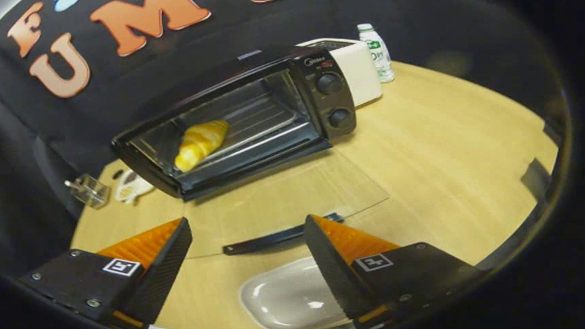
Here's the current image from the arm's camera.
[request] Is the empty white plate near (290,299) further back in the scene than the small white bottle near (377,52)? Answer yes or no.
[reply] No
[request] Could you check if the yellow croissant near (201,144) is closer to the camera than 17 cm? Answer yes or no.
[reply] No
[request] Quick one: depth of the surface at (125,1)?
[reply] ~37.7 cm
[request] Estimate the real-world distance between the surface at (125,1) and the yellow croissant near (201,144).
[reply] ~70.5 cm
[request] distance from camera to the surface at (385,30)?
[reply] ~74.5 cm
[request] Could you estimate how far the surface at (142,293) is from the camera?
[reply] ~5.9 cm
